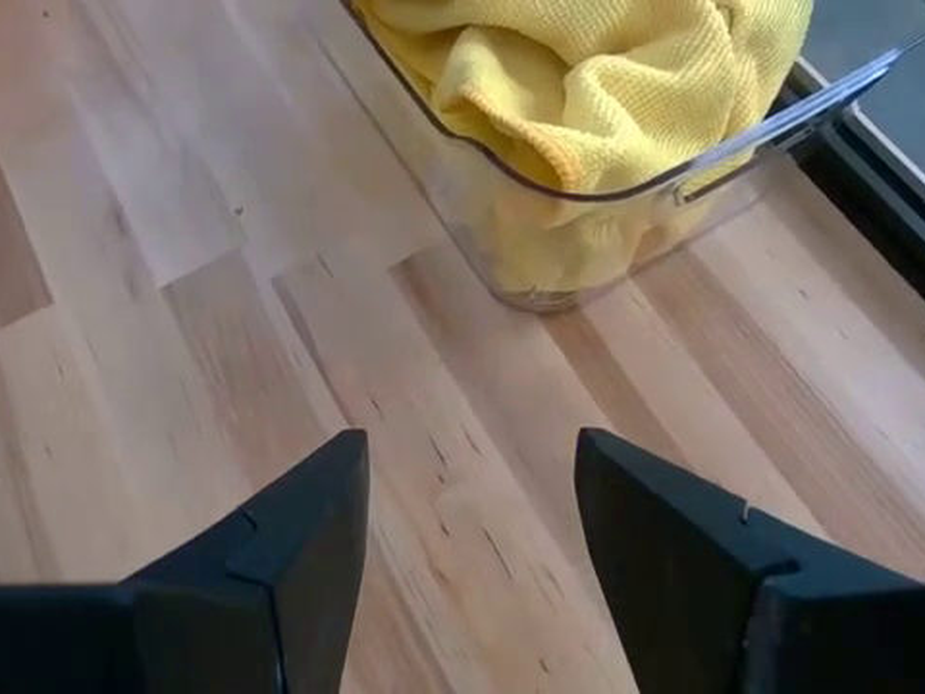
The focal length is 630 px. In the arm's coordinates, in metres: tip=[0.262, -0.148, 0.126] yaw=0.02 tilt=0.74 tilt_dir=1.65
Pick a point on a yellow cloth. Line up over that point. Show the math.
Yellow cloth: at (600, 87)
Spot straight below the gripper: (471, 532)
Error right in the picture ≈ 0.038 m
Error up in the picture ≈ 0.111 m
Picture right, in the arm's axes = (cos(yaw), sin(yaw)) = (cos(0.02), sin(0.02)) = (1.000, 0.020)
Picture up, in the arm's axes = (-sin(yaw), cos(yaw)) = (-0.020, 1.000)
Move = error right * picture right + error up * picture up = 0.038 * (1.000, 0.020) + 0.111 * (-0.020, 1.000) = (0.036, 0.112) m
New position = tip + move = (0.262, -0.148) + (0.036, 0.112) = (0.298, -0.036) m
Distance to move = sqrt(0.036^2 + 0.112^2) = 0.118 m
Already lined up (within 0.02 m)? 0.118 >= 0.02, so no
